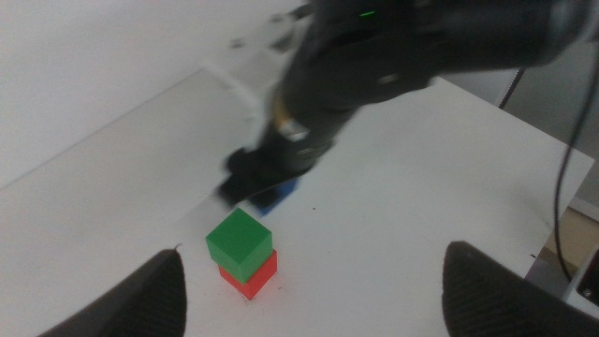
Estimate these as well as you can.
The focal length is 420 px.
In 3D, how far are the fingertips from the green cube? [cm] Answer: ~33.6 cm.
